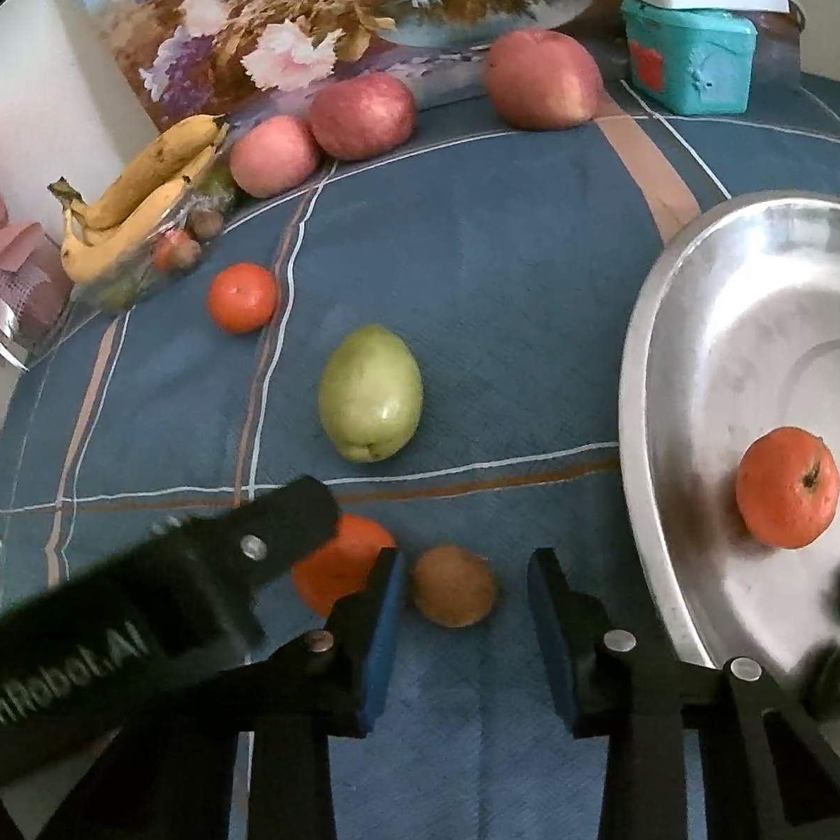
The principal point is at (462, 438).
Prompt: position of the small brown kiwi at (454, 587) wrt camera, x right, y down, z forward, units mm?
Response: (-2, 39, 117)

